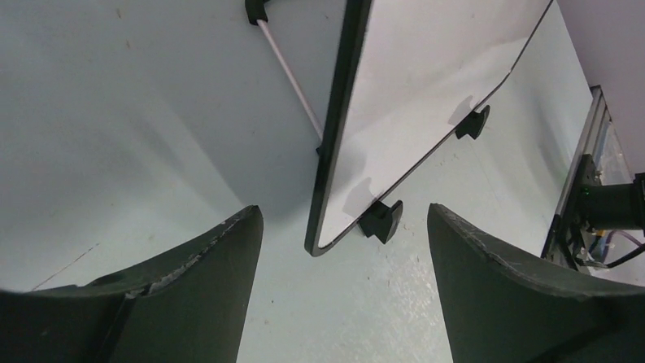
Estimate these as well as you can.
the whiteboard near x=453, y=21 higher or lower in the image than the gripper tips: higher
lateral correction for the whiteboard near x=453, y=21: right: 48 mm
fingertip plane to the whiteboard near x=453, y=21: 65 mm
